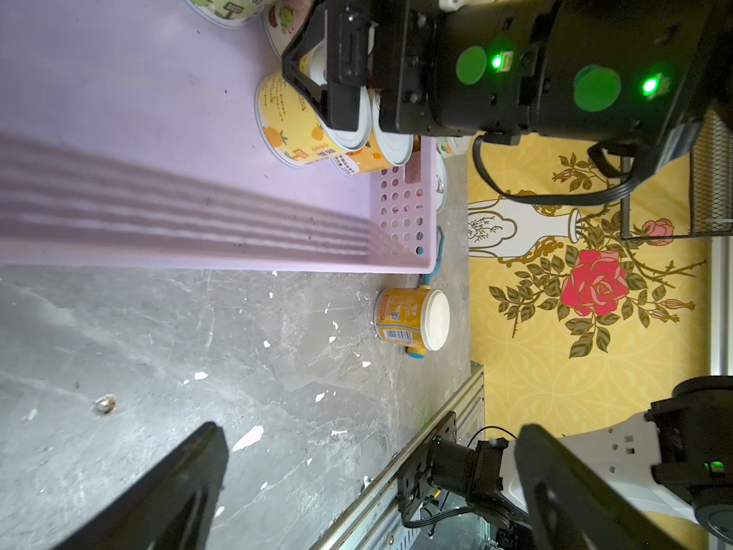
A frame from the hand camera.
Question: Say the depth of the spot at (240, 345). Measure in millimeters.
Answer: 238

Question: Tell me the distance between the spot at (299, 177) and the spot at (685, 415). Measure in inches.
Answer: 14.6

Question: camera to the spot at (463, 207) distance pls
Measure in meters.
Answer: 0.653

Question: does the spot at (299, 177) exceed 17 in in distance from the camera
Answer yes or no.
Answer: No

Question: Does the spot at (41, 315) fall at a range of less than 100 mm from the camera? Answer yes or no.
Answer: No

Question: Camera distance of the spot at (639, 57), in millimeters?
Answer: 113

